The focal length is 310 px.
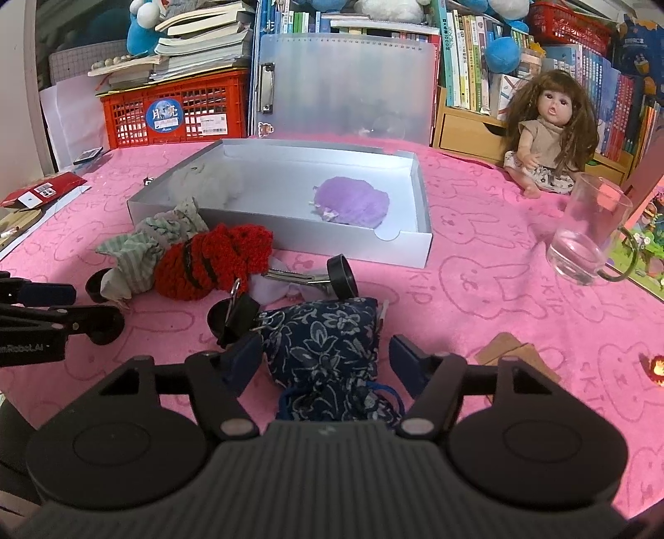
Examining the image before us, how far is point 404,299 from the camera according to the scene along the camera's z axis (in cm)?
22.4

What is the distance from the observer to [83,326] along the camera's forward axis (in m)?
0.153

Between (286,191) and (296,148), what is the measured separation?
11.6 cm

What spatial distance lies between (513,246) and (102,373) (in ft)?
1.283

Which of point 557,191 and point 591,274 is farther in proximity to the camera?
point 557,191

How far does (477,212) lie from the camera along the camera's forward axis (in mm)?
350

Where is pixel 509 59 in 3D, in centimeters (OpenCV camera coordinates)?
(33.9, -38.4, 40.8)

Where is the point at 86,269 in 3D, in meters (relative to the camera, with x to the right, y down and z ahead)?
(-0.238, 0.005, 0.235)

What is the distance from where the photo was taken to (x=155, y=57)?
42.6 centimetres

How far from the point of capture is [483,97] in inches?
20.20

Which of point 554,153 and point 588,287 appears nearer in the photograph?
point 588,287

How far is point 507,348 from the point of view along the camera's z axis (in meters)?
0.188

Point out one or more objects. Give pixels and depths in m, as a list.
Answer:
- binder clip (239, 311): 0.184 m
- blue pouch (328, 353): 0.153 m

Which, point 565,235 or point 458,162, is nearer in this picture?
point 565,235

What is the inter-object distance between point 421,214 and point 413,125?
30.5 centimetres

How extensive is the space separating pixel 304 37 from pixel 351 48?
0.087 m

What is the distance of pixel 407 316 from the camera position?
0.694 ft

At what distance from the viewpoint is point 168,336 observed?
187mm
